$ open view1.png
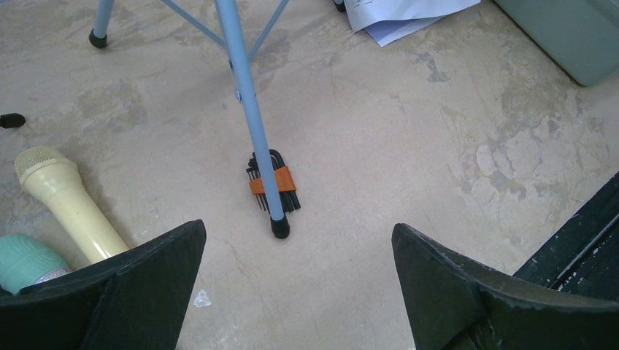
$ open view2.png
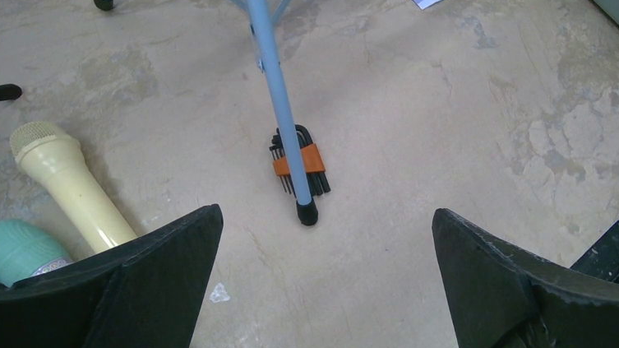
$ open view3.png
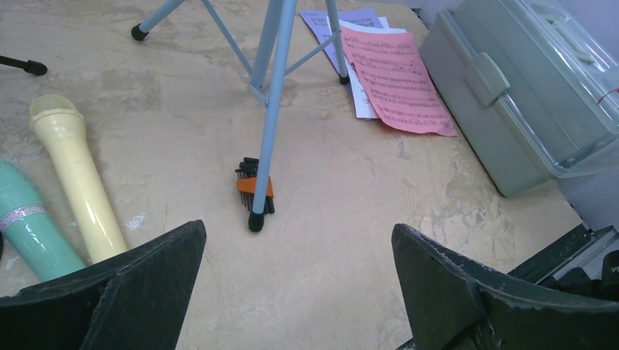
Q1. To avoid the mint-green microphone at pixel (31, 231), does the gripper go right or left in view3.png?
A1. right

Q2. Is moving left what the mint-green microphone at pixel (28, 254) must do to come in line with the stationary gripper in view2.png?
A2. No.

